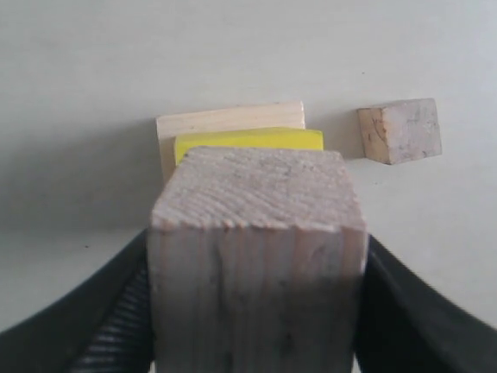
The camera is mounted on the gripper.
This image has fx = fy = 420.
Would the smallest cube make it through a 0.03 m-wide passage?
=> No.
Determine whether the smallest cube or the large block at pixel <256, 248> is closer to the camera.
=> large block
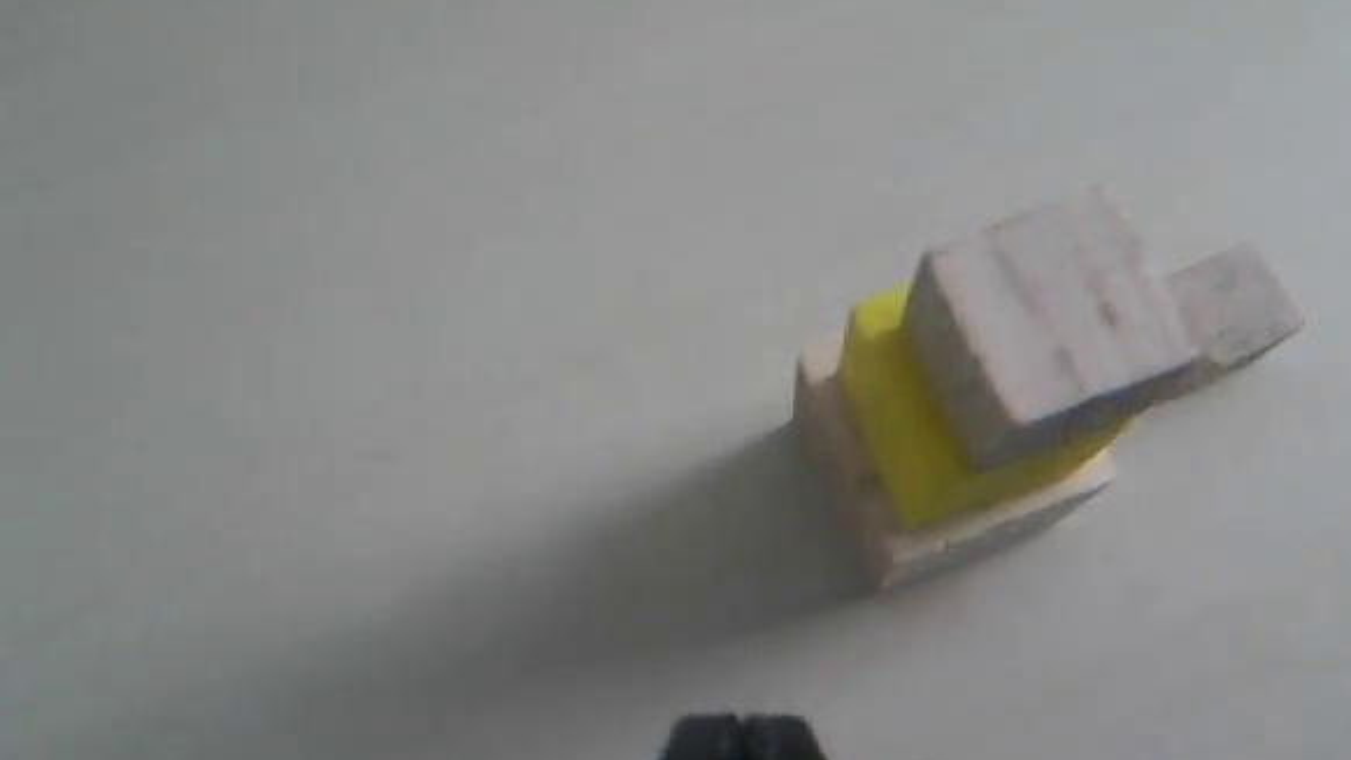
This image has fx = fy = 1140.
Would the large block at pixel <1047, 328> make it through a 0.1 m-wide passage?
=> Yes.
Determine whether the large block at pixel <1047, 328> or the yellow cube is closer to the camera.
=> large block
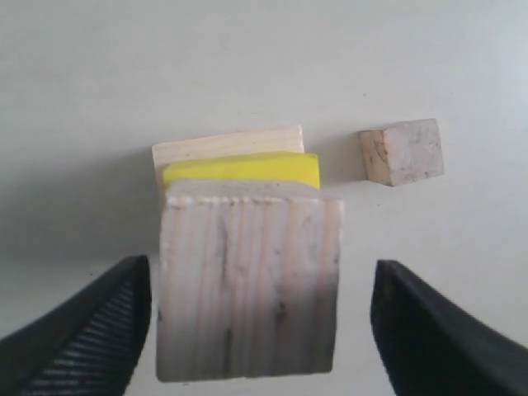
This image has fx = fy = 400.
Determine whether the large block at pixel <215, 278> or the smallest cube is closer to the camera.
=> large block
